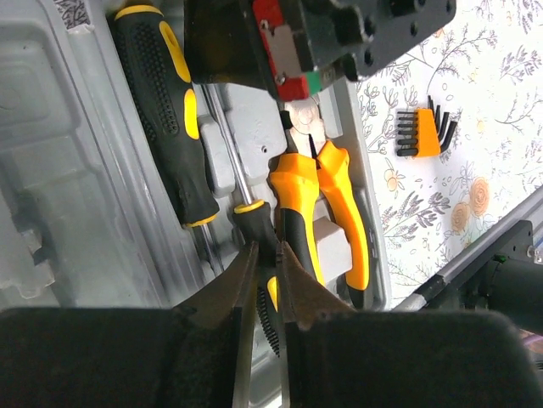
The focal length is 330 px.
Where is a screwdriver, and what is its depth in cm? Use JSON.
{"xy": [151, 57], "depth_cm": 11.3}
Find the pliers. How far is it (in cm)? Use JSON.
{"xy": [306, 172], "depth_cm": 15.4}
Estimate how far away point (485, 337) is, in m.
0.033
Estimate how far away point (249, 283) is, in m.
0.108
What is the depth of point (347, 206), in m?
0.179
